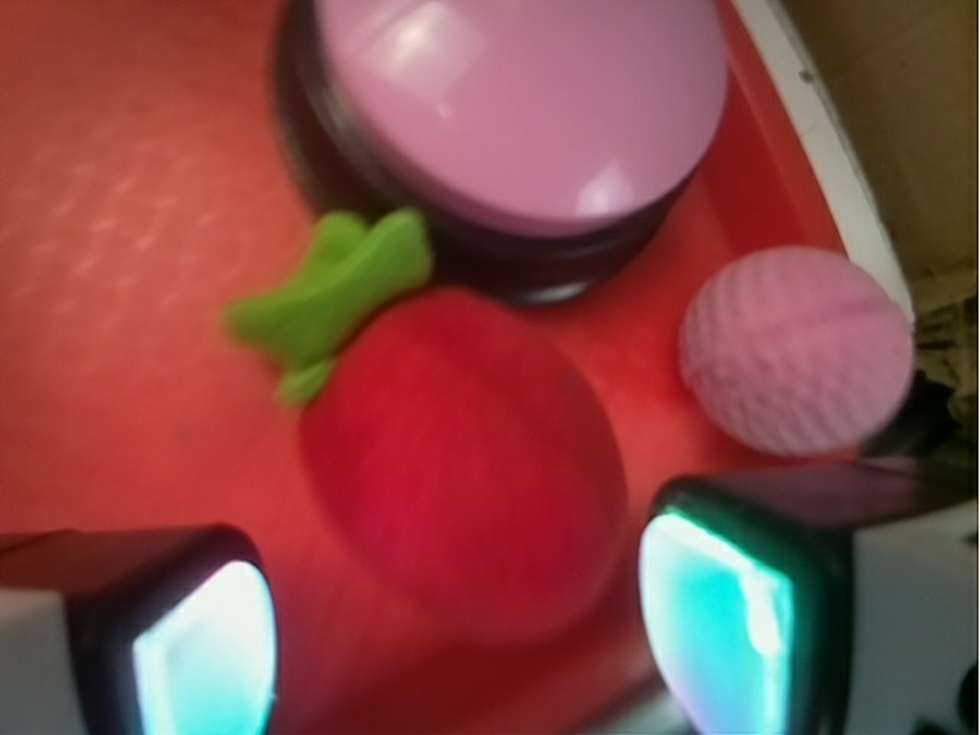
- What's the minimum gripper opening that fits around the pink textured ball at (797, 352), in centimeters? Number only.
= 3.8
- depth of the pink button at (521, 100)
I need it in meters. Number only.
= 0.077
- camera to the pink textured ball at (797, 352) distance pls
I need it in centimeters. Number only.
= 8.3
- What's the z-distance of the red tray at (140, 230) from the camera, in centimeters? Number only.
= 9.2
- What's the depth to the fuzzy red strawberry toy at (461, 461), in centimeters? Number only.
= 6.4
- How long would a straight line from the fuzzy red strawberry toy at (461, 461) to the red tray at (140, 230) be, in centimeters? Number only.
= 7.7
